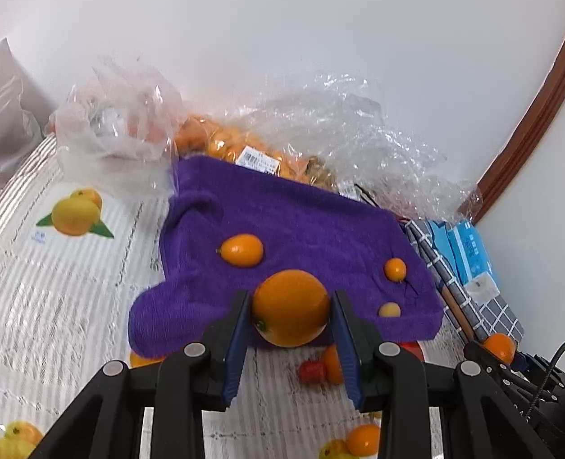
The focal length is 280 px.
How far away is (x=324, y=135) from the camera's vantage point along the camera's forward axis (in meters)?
0.455

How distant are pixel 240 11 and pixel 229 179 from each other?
0.891 feet

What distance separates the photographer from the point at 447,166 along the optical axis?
596mm

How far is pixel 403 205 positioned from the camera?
20.26 inches

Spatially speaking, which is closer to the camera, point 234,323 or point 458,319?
point 234,323

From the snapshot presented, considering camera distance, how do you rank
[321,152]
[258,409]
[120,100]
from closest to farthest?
[258,409] < [120,100] < [321,152]

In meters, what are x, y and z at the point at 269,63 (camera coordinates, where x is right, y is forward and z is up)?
(-0.023, 0.393, 0.271)

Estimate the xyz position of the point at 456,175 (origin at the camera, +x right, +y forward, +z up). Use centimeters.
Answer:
(46.1, 62.1, 14.2)

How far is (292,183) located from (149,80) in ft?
0.757

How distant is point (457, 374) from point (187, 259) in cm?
20.1

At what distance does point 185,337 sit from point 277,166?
11.17 inches

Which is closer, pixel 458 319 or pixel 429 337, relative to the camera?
pixel 429 337

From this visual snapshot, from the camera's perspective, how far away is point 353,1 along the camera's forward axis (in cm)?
32.7

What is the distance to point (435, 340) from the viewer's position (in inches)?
12.89

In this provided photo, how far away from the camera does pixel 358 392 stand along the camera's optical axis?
68 millimetres

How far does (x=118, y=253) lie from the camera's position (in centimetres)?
22.6

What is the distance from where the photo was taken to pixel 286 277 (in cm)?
11.9

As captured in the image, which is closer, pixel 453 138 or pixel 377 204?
pixel 377 204

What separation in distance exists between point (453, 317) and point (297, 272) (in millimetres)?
378

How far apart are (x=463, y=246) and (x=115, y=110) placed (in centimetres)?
59.1

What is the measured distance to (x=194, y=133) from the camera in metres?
0.384

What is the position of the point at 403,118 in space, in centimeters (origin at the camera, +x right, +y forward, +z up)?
(24.7, 49.5, 22.8)

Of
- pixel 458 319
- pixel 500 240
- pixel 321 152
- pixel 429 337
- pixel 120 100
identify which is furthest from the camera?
pixel 500 240
